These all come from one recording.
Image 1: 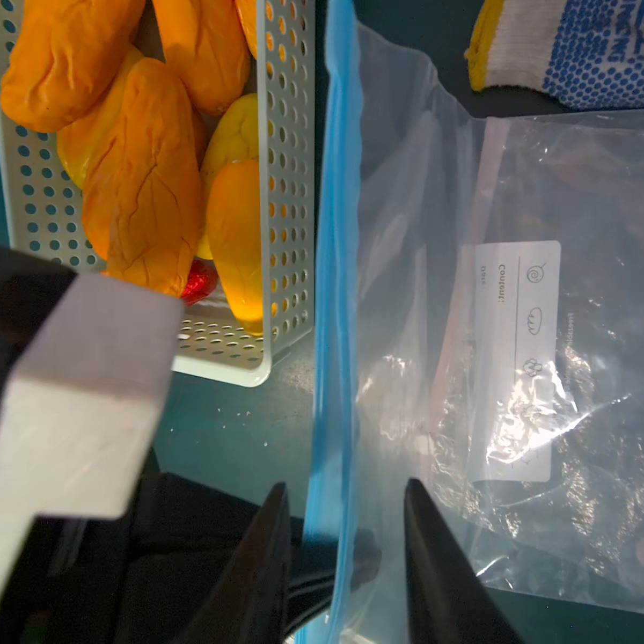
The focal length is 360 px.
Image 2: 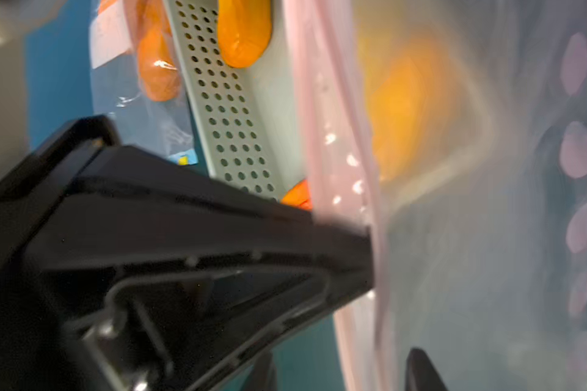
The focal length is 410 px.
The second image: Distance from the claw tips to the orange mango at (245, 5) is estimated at 40.6 centimeters.
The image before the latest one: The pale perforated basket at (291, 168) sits 19.4 centimeters from the gripper's fingertips.
